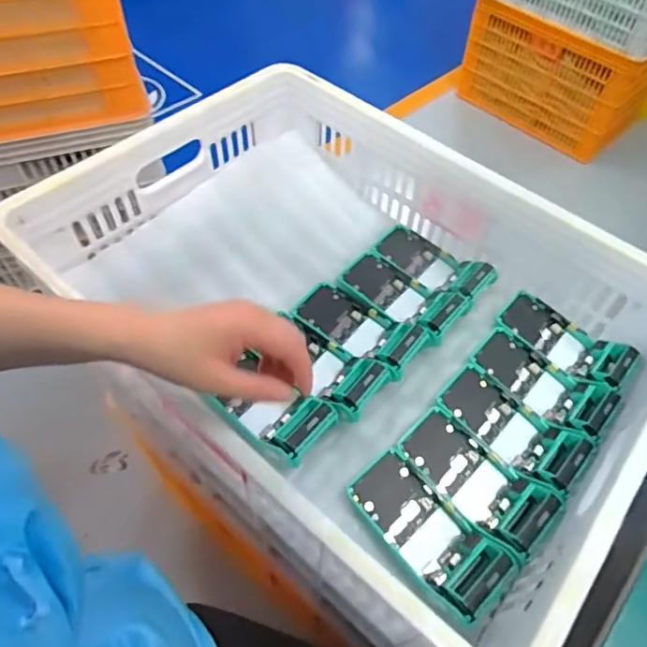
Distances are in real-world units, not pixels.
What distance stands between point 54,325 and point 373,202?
1.780 feet

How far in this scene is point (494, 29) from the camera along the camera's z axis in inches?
79.46

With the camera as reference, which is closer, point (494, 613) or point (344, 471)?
point (494, 613)

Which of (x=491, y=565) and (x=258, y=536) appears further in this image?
(x=258, y=536)

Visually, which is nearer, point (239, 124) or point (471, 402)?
point (471, 402)

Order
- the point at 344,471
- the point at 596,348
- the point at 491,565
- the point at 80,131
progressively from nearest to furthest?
the point at 491,565 → the point at 344,471 → the point at 596,348 → the point at 80,131

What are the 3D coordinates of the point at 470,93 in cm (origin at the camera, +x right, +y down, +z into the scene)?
(65.4, -102.4, 226.9)

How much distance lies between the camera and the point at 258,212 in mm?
804

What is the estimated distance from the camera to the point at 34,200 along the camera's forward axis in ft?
1.966

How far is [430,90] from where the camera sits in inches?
92.19

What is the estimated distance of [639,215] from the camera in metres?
2.236

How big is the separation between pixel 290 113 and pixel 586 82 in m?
1.623

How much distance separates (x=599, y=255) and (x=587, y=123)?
5.519ft

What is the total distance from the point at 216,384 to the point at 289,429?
0.200 m

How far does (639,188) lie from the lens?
226.0cm

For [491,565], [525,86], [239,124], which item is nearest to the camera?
[491,565]

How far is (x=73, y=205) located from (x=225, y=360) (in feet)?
1.205

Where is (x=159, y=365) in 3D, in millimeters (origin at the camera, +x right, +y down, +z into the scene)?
(-119, 30, 390)

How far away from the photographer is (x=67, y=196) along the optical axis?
622 millimetres

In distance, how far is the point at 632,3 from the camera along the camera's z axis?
1650mm

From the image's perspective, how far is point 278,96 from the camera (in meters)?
0.774

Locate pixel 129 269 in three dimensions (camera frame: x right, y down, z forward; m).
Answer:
(-0.260, -0.074, 0.723)

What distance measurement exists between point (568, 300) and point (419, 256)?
221mm
